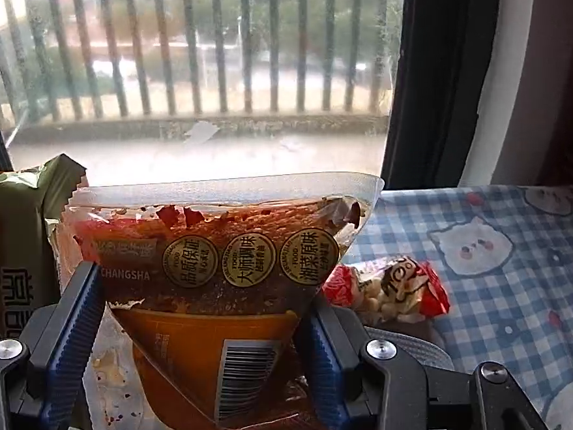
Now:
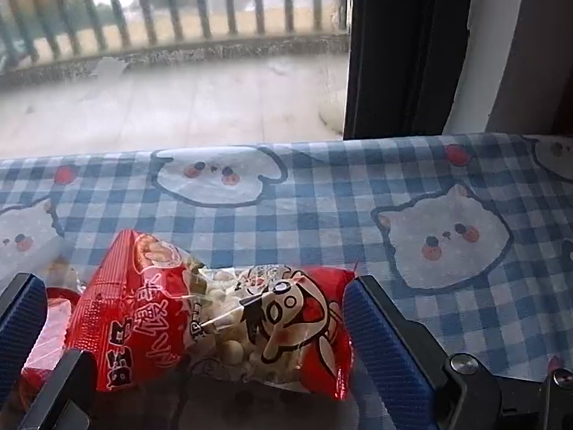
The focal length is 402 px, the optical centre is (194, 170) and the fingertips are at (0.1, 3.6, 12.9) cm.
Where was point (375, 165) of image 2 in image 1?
[423, 205]
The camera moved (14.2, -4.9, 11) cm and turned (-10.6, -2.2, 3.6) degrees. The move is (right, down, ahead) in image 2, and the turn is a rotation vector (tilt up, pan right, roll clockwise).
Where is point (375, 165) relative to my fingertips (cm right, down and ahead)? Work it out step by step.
In image 1: (423, 205)
Lens distortion: too large to triangulate
Depth by eye ≈ 29.2 cm
Right of the camera ≈ 14.1 cm
Down from the camera ≈ -0.4 cm
Offset = (right, down, depth) - fingertips = (14.1, -0.4, 29.2) - (0.1, 3.6, 12.9) = (14.0, -4.0, 16.3) cm
Would closing now pinch that exact spot? no
